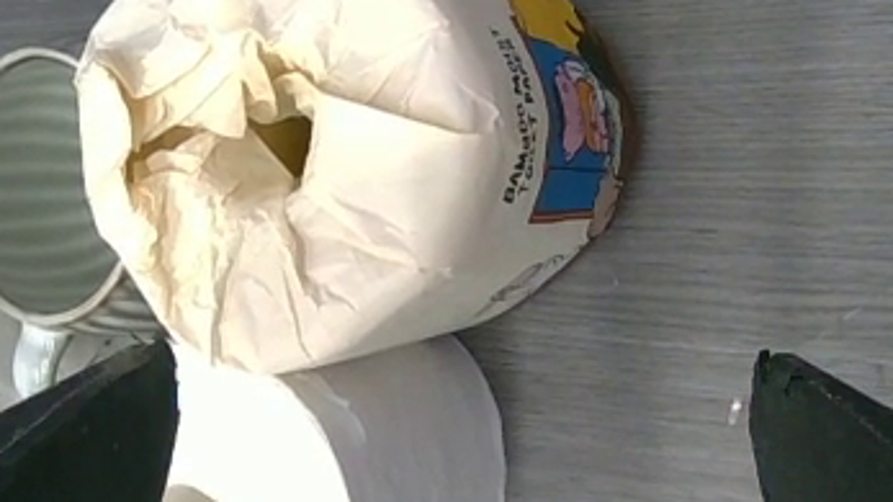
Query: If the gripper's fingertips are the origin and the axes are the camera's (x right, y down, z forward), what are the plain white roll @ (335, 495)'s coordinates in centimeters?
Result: -3.2, 4.3, 10.0
